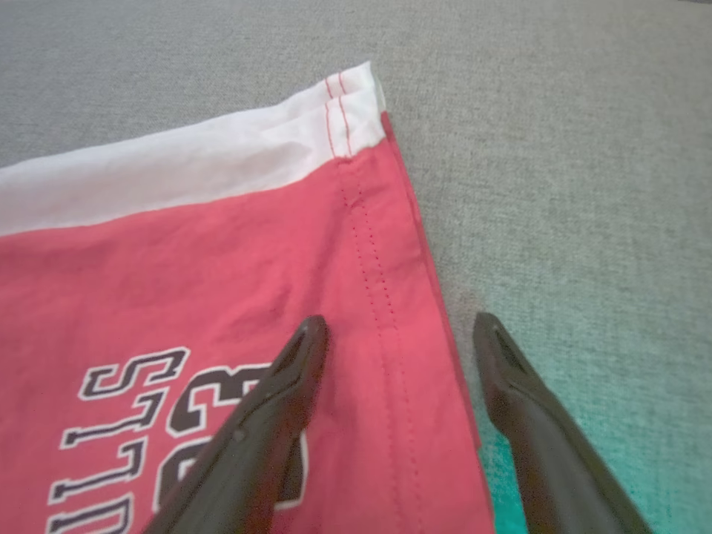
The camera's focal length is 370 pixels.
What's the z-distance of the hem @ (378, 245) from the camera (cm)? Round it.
10 centimetres.
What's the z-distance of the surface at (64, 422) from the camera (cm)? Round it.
9 centimetres.
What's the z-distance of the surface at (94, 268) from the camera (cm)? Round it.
12 centimetres.
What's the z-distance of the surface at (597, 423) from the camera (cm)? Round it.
8 centimetres.
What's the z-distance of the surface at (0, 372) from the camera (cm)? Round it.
10 centimetres.
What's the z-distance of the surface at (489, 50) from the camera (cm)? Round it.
16 centimetres.
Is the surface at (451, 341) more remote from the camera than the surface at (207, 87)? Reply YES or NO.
NO
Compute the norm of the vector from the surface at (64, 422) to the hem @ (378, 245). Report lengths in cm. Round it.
Looks like 9 centimetres.
